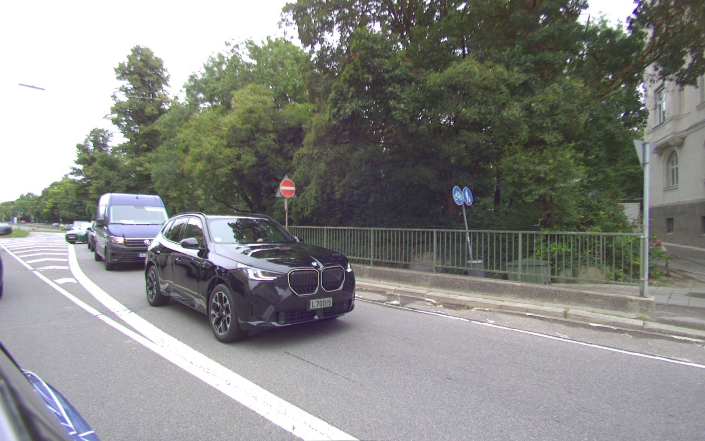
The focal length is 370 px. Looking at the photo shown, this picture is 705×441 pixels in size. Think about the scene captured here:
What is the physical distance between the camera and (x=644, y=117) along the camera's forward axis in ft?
44.1

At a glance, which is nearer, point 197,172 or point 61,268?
point 61,268

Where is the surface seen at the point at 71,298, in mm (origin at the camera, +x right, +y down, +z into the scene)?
(-5593, 1556, 7432)

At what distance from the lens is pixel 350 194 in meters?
18.4

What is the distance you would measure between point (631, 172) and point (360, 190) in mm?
37149

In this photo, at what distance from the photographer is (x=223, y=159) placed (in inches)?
749

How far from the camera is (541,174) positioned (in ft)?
35.8

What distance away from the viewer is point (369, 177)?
17.8 m

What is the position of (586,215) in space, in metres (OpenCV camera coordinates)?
(8.66, -0.13, 13.23)

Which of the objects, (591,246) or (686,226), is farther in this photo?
(686,226)

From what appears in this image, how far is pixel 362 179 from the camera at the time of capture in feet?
58.8

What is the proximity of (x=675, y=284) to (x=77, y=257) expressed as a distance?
2278 cm

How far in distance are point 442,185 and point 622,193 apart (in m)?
6.49

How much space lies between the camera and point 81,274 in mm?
10948

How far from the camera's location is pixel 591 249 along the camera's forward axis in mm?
12282

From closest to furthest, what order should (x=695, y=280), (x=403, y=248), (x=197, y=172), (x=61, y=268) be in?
(x=695, y=280), (x=61, y=268), (x=403, y=248), (x=197, y=172)

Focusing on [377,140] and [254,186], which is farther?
[254,186]

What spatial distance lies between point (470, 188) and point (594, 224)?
15.7ft

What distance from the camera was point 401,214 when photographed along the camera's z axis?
16790 millimetres

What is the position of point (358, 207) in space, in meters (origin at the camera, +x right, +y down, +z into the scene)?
(0.59, -0.58, 18.37)

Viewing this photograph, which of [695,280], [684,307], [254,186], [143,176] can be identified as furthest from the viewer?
[143,176]

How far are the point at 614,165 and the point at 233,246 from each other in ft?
45.1

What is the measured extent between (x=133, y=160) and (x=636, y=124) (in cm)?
4422
